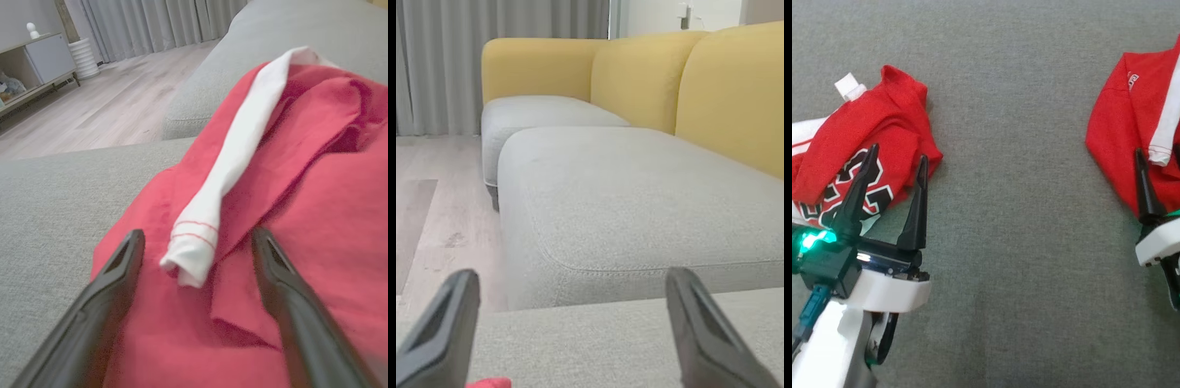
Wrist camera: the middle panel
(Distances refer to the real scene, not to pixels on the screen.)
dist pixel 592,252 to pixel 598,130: 2.9ft
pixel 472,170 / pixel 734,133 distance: 4.9ft
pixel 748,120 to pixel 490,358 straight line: 3.5ft
